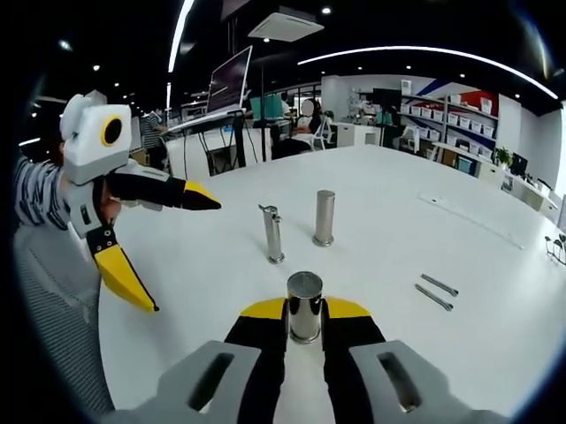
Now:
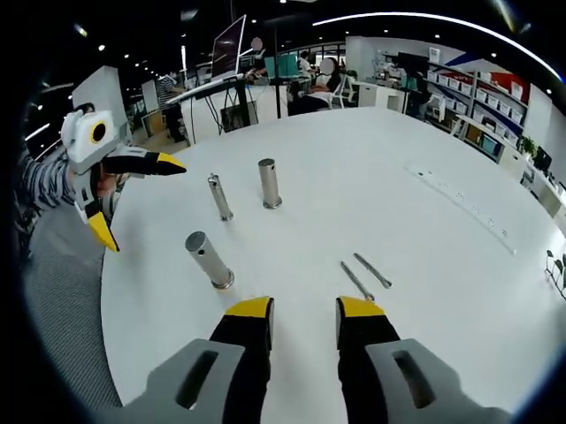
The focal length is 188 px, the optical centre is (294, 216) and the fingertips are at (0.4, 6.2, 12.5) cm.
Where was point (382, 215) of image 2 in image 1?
[423, 239]
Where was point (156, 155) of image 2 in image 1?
[182, 183]
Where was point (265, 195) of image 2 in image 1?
[318, 231]
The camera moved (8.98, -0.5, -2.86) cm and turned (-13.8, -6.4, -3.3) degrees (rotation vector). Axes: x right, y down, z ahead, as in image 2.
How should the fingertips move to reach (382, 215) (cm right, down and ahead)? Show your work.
In image 1: (423, 239)
Lens distortion: too large to triangulate
Depth by eye ≈ 22.9 cm
Right of the camera ≈ 11.6 cm
Down from the camera ≈ -0.1 cm
Offset = (right, down, depth) - fingertips = (11.6, -0.1, 22.9) - (0.4, 6.2, 12.5) = (11.2, -6.3, 10.4) cm
Between the fingers? no
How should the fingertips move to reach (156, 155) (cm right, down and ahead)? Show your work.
In image 1: (182, 183)
Lens distortion: too large to triangulate
Depth by eye ≈ 19.8 cm
Right of the camera ≈ -18.9 cm
Down from the camera ≈ -8.4 cm
Offset = (right, down, depth) - fingertips = (-18.9, -8.4, 19.8) - (0.4, 6.2, 12.5) = (-19.3, -14.6, 7.3) cm
Between the fingers? no
